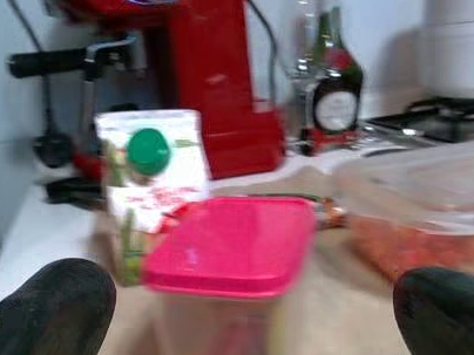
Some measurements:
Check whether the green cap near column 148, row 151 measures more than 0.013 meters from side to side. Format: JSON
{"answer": true}
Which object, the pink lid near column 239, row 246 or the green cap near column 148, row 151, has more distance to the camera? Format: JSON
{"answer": "green cap"}
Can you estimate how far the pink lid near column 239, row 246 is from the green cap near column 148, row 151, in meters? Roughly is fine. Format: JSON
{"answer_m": 0.11}
